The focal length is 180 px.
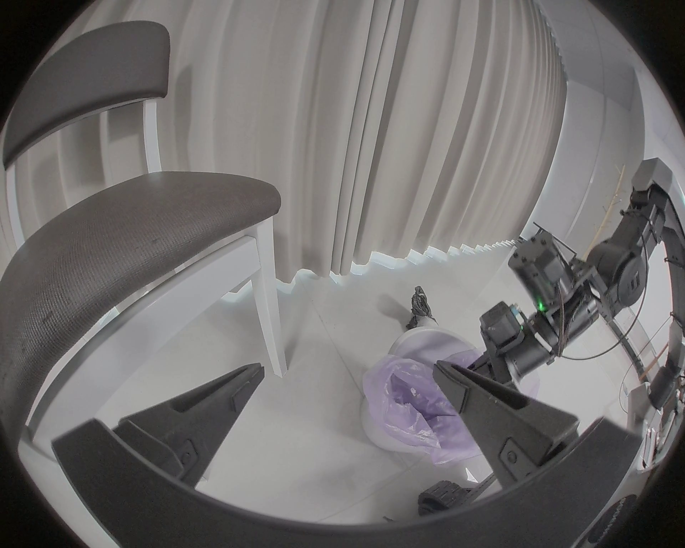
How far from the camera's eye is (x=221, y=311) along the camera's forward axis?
1.787 ft

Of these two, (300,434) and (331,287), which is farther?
(331,287)

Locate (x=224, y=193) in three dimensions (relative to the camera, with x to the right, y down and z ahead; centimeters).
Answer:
(-10.0, -6.9, 13.2)

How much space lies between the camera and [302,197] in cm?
56.9

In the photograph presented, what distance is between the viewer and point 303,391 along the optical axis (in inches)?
16.15

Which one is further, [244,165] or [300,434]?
[244,165]

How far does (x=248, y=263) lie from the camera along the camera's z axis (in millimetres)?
191

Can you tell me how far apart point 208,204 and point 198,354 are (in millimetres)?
507

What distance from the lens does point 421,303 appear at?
23.72 inches

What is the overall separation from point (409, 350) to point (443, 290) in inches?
24.37

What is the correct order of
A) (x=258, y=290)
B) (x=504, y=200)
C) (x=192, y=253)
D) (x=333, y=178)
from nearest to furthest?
(x=192, y=253) < (x=258, y=290) < (x=333, y=178) < (x=504, y=200)

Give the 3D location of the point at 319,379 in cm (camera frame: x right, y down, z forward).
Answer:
(-6.0, 27.2, 44.5)

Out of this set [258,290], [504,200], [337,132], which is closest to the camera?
[258,290]

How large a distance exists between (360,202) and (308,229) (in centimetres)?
20.0

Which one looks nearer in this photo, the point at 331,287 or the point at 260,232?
the point at 260,232

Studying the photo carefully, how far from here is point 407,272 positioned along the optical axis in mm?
924

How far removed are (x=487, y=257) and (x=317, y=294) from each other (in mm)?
1479

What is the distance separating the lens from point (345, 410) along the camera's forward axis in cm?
38.8

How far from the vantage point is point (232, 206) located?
0.417 feet

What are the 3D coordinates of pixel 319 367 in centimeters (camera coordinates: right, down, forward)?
(-6.3, 25.1, 47.3)

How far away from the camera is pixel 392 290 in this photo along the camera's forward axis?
0.786 metres

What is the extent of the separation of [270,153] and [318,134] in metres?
0.147

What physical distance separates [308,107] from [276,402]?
2.553 ft
